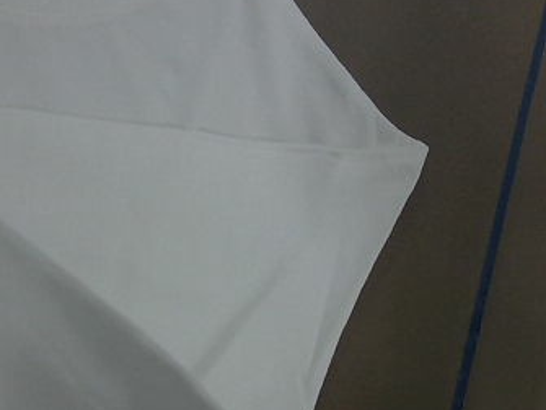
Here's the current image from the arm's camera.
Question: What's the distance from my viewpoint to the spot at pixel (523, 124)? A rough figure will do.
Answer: 55 centimetres, roughly.

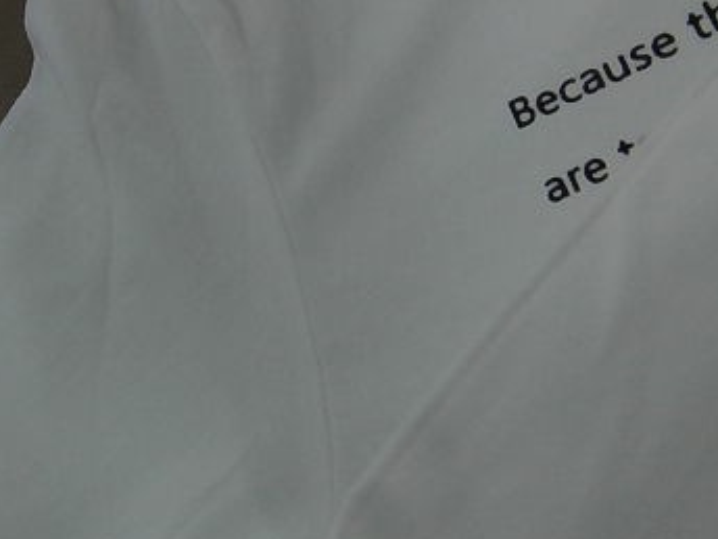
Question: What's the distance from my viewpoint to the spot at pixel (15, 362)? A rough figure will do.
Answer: 34 centimetres, roughly.

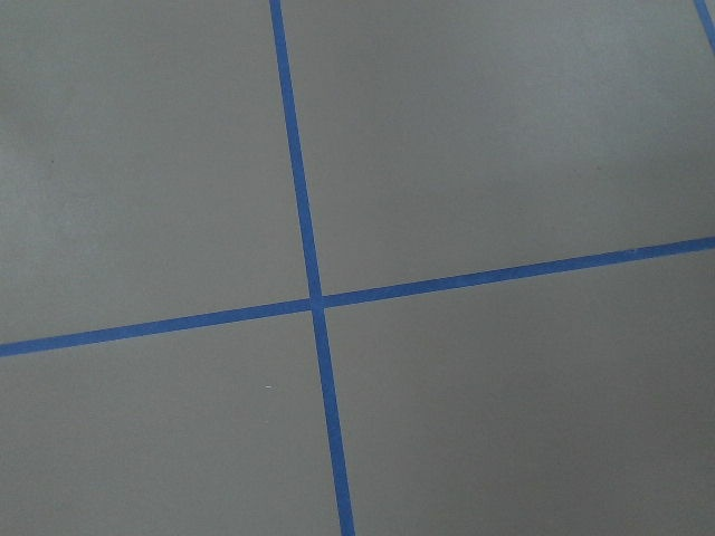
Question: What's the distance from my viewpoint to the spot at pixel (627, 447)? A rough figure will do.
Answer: 39 centimetres, roughly.

